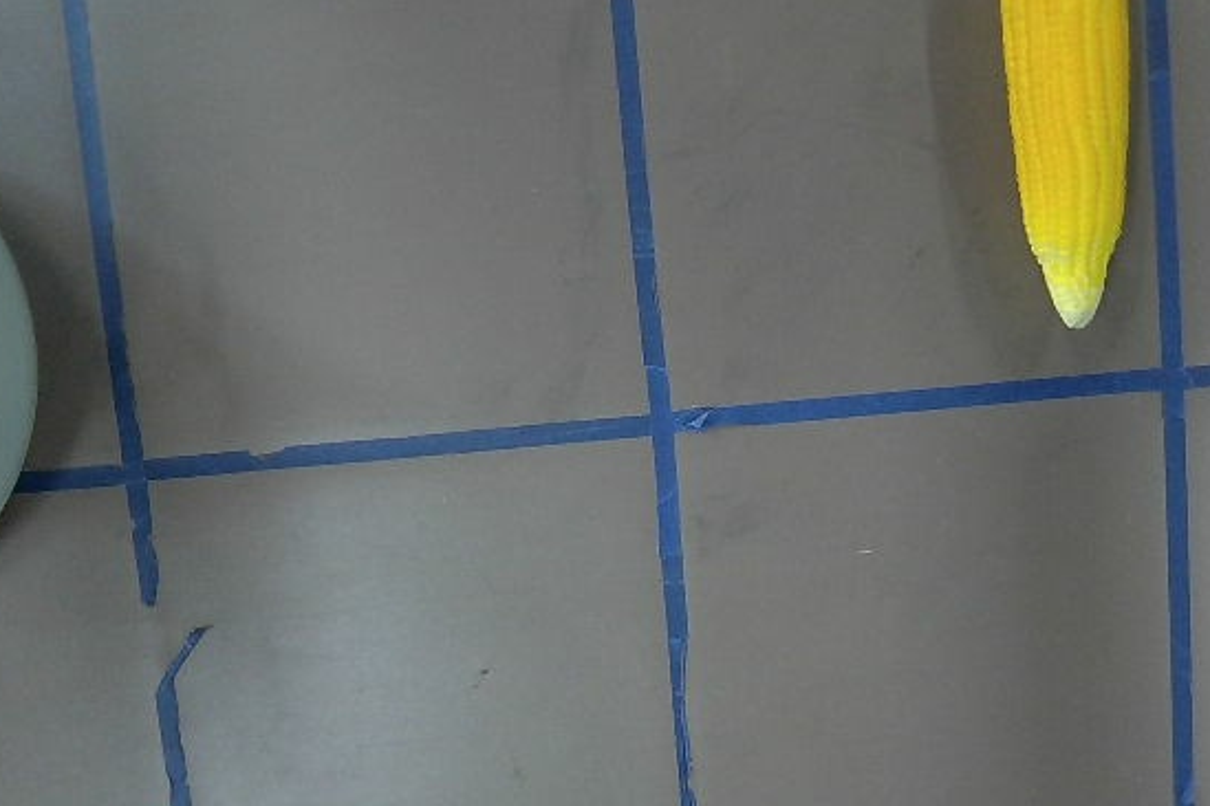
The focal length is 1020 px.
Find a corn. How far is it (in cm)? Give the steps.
Location: (1061, 23)
Edge pixels: (1014, 153), (1125, 153)
Apparent span = 1125 − 1014 = 111 px
Real span ≈ 4.4 cm
Depth = focal length × real span / apparent span = 1020 × 4.4 / 111 = 40.4 cm
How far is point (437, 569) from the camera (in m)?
0.480
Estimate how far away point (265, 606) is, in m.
0.482
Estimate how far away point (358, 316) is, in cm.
46.6
